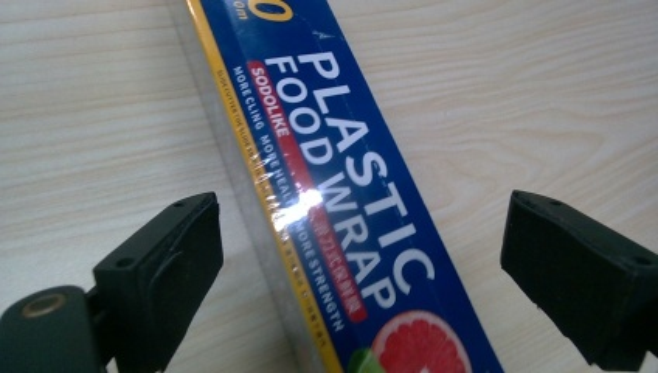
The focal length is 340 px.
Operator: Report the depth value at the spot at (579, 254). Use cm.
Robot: 7 centimetres or so.
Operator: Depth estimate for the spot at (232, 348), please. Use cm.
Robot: Approximately 13 centimetres.
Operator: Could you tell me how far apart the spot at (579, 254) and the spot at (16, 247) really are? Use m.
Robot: The distance is about 0.18 metres.
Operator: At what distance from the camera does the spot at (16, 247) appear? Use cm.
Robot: The camera is 13 centimetres from the spot at (16, 247).
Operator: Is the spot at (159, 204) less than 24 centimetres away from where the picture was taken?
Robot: Yes
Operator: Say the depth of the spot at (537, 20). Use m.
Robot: Roughly 0.24 metres from the viewpoint.
